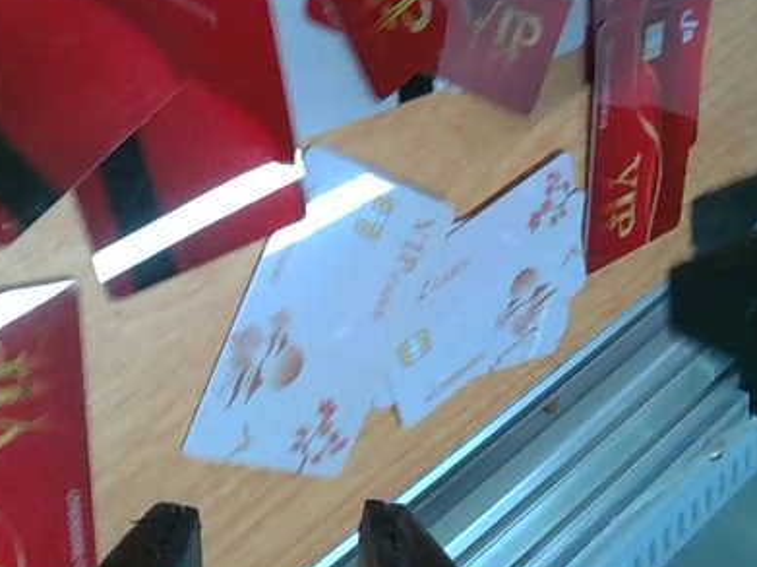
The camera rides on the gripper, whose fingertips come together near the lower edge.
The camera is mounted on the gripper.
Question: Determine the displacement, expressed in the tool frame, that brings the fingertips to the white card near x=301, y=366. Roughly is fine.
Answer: 5 mm to the right, 39 mm down, 102 mm forward

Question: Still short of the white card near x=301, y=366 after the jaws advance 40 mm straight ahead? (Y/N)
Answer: Y

